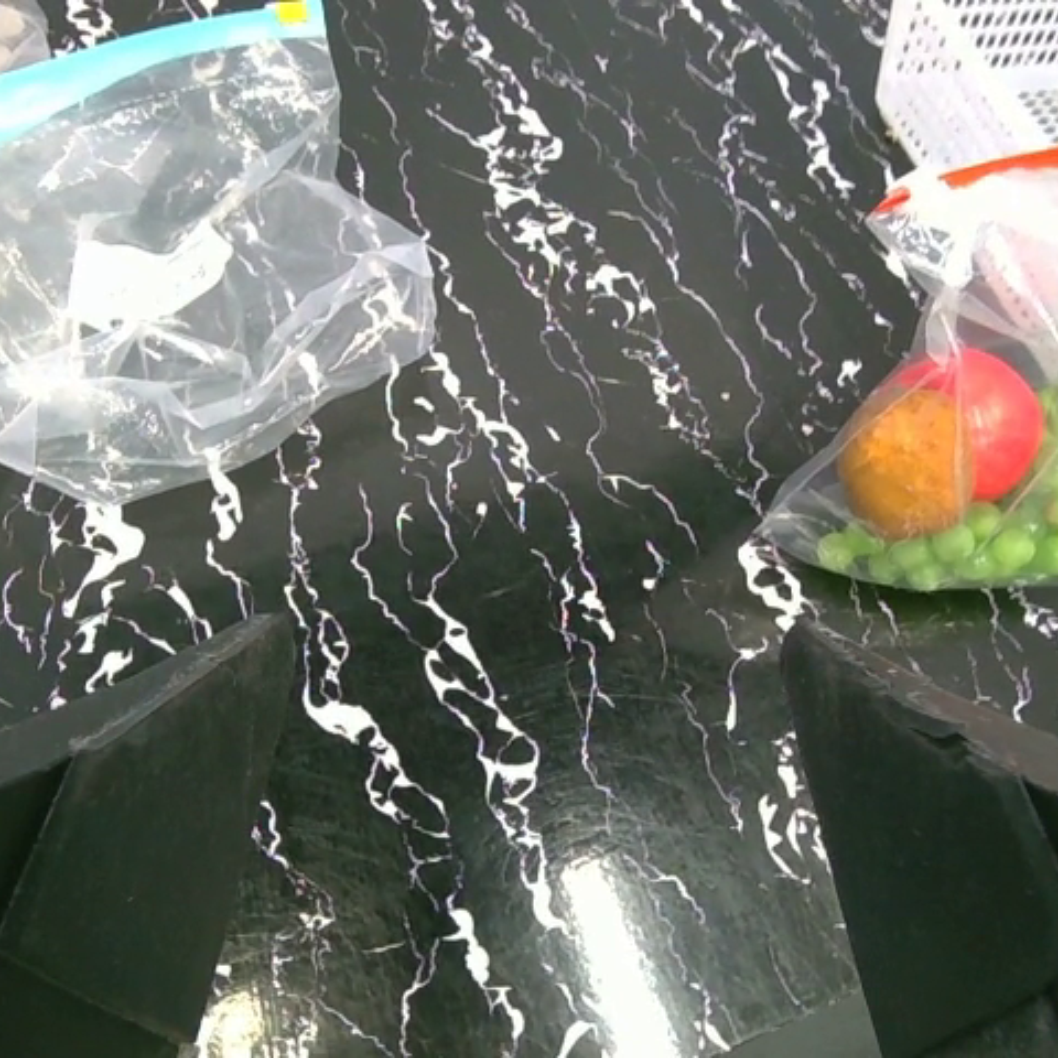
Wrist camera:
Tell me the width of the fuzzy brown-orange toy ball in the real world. 57 mm.
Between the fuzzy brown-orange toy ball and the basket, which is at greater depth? The basket.
